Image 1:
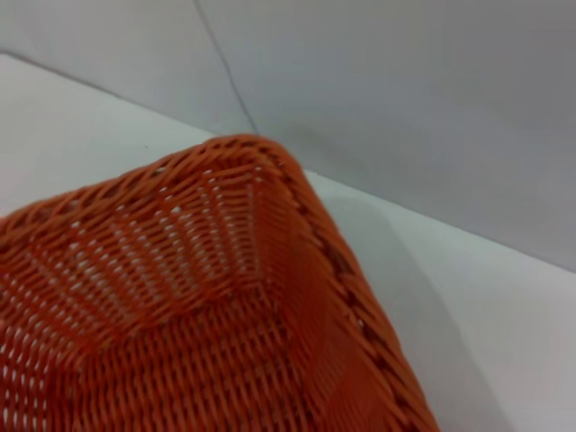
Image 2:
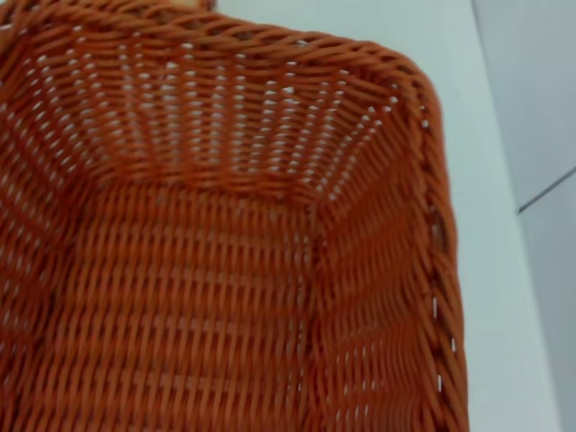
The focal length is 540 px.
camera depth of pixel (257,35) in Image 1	28.8 cm
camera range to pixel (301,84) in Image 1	30.0 cm
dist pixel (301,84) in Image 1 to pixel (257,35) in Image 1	3.4 cm
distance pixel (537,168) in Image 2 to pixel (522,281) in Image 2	8.0 cm
